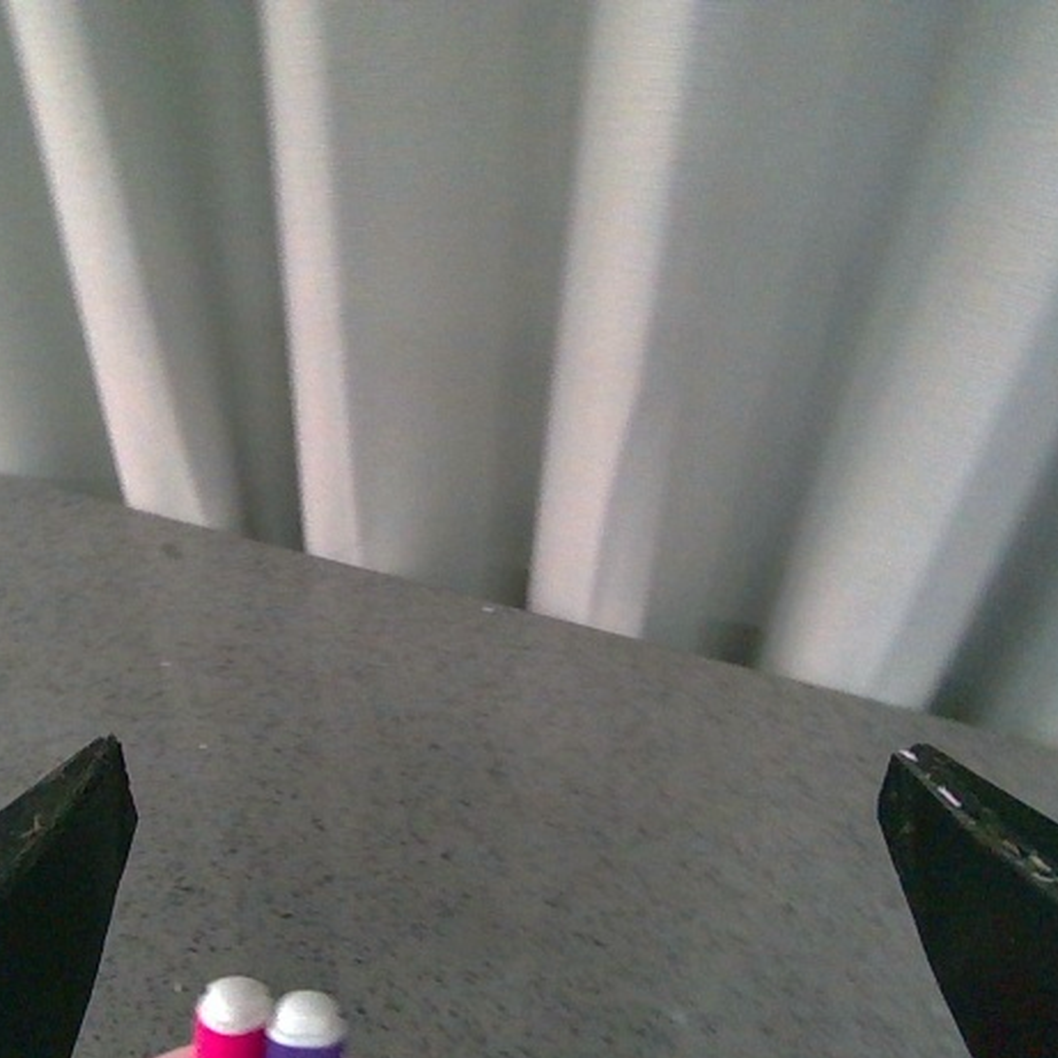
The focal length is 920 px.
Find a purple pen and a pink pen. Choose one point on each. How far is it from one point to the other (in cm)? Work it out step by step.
Purple pen: pixel (308, 1031), depth: about 18.3 cm
Pink pen: pixel (232, 1015), depth: about 18.9 cm
Difference in the image plane: about 1.6 cm
Depth difference = 18.9 - 18.3 = 0.6 cm
Distance = sqrt(difference in the image plane^2 + depth difference^2) = sqrt(1.6^2 + 0.6^2) = 1.7 cm
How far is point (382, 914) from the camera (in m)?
0.33
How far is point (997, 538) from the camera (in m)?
0.36
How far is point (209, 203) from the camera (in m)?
0.44
